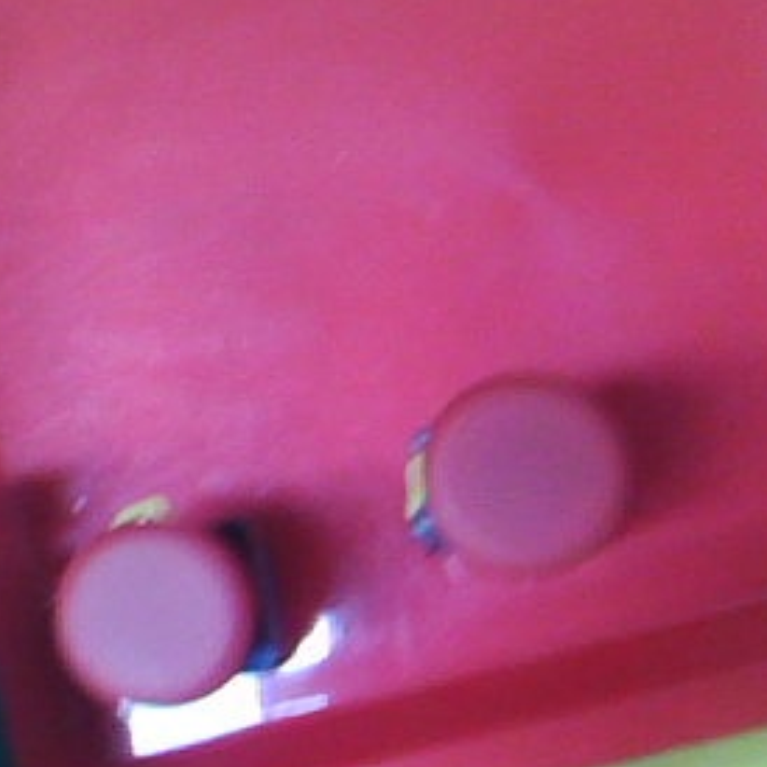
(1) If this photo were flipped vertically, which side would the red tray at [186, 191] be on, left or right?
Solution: Left.
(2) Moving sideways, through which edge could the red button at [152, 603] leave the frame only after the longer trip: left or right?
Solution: Right.
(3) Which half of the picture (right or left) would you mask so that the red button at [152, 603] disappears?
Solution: Left.
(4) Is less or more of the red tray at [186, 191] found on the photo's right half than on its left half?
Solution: Less.
